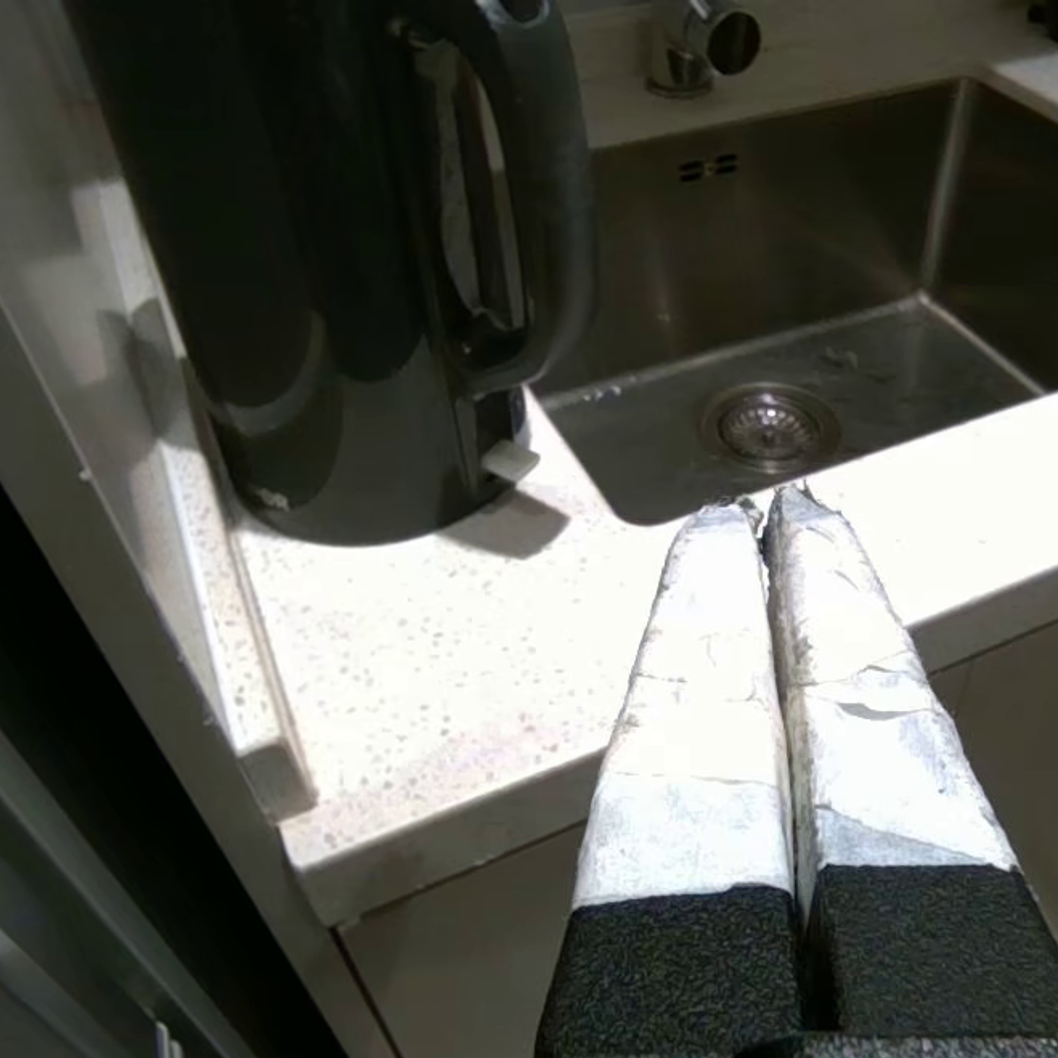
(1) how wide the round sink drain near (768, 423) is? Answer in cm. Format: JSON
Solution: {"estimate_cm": 11.4}
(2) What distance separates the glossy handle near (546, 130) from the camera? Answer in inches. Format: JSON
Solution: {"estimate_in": 12.6}
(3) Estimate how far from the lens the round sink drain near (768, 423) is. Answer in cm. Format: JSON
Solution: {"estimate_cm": 88.1}
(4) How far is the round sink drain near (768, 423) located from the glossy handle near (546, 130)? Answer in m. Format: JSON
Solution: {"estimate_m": 0.574}
